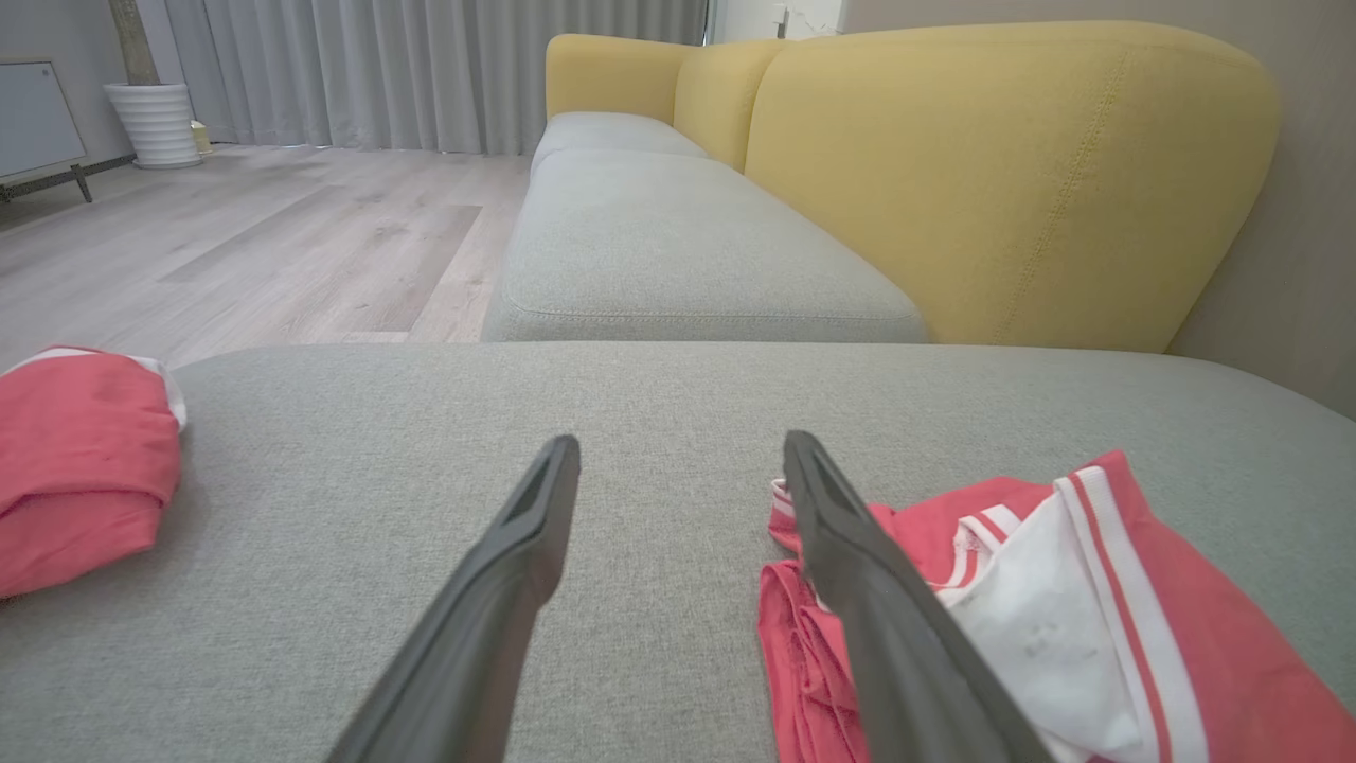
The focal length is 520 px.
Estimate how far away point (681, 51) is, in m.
2.504
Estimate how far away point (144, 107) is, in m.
2.279
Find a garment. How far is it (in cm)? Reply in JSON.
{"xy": [1151, 671], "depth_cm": 16.0}
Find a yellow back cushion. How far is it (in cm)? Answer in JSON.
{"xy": [1029, 160], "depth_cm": 57.6}
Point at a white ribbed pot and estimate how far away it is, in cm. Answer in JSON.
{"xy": [153, 104], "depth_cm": 228.8}
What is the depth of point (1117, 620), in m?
0.166
